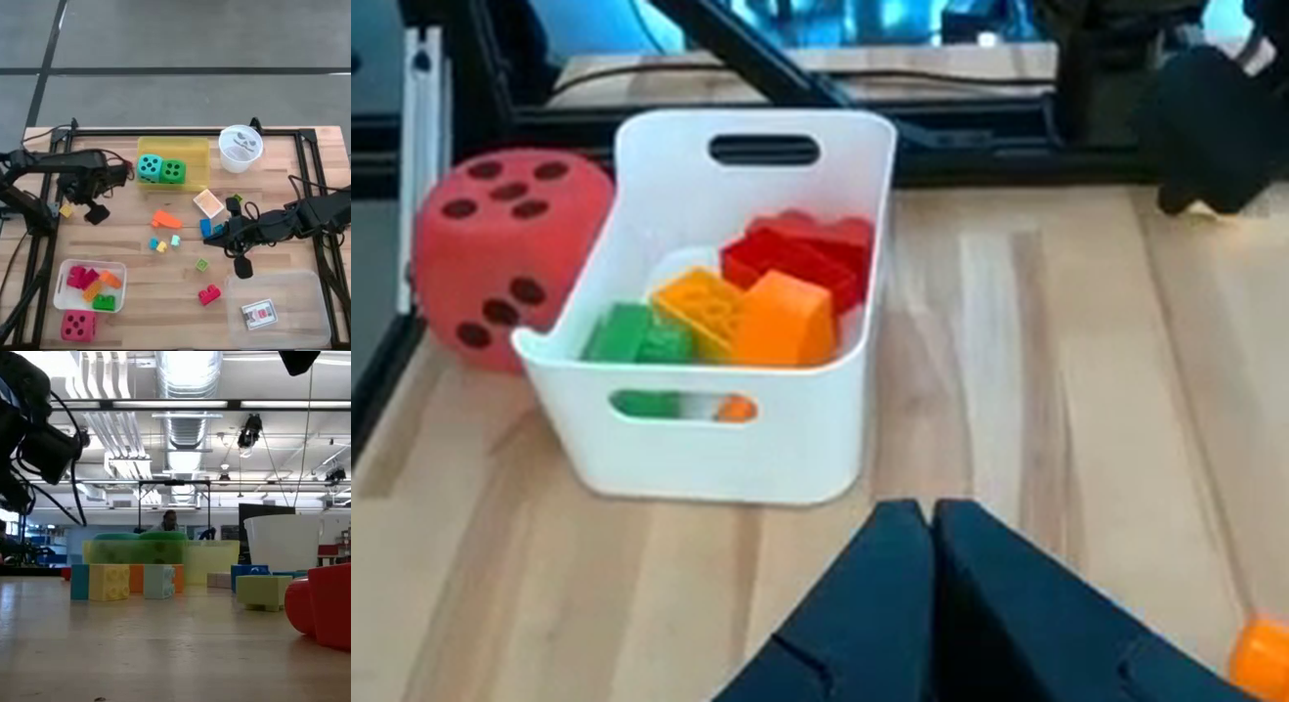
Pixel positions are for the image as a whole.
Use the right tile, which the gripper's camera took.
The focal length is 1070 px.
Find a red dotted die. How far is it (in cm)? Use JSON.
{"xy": [510, 233], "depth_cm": 46.4}
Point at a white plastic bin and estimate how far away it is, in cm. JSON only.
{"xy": [710, 401], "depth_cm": 42.1}
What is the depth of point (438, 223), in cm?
47.2
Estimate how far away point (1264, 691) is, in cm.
35.3
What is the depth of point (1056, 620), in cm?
7.8
